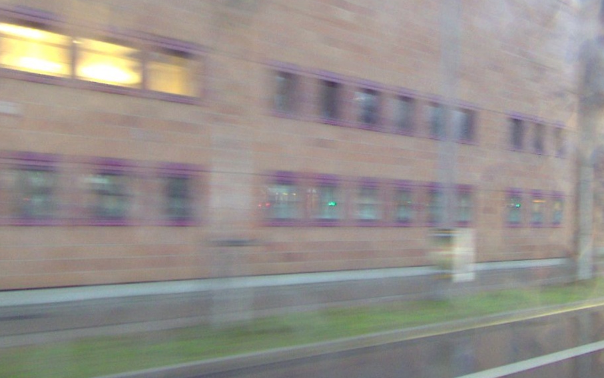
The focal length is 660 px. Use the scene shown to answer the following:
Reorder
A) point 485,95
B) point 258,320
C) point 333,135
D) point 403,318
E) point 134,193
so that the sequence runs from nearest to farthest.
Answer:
point 258,320 < point 403,318 < point 134,193 < point 333,135 < point 485,95

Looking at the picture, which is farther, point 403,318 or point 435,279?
point 435,279

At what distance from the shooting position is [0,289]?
29.9 feet

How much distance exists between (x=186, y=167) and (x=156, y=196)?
78cm

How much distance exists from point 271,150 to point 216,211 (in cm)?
166

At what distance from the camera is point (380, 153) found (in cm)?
1455

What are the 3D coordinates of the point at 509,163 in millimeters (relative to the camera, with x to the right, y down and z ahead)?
(5508, -656, 17987)

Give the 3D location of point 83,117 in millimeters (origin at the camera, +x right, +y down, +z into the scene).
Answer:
(-3323, -1045, 9936)

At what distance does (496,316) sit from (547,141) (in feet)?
34.2

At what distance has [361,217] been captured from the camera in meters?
14.1

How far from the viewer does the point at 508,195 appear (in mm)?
18004

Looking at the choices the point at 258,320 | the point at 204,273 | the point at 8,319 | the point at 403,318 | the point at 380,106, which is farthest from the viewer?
the point at 380,106

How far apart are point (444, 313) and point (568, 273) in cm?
761

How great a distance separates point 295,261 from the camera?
42.1 feet

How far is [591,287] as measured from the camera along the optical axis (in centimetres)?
1417

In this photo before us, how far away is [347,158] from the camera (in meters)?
13.8

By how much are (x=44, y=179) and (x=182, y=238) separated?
246cm

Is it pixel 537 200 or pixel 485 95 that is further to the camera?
pixel 537 200

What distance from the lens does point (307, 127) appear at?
1309 cm

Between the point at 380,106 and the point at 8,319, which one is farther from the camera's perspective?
the point at 380,106

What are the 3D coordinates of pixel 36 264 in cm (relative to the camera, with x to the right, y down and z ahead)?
(-387, 106, 941)

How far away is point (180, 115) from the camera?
11.1 metres

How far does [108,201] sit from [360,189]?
5823mm
